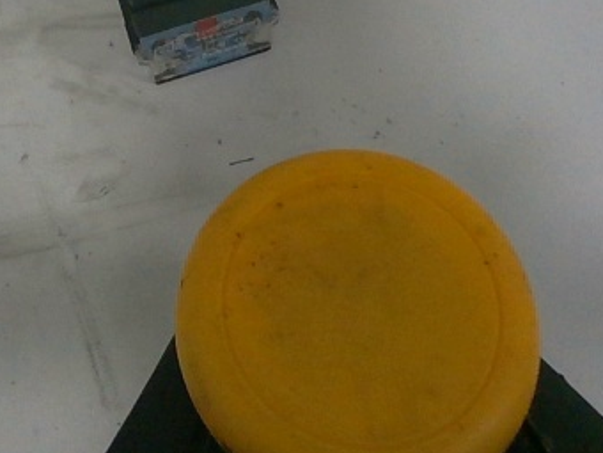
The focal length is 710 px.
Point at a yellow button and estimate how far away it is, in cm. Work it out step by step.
Position in the image: (360, 345)
Opposite edges: (178, 332), (536, 332)
Apparent size = 536 - 178 = 358 px
Physical size ≈ 3.6 cm
Depth = focal length * physical size / apparent size = 710 * 3.6 / 358 = 7.1 cm
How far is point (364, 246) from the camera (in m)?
0.07
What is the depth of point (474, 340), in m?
0.07
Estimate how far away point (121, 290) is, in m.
0.17
